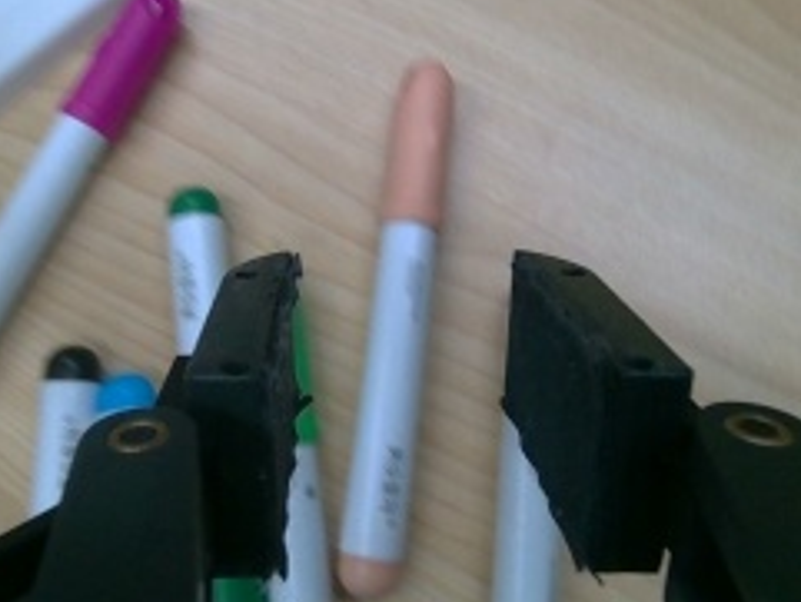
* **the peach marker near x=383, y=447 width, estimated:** 14 millimetres
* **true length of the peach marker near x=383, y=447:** 136 millimetres
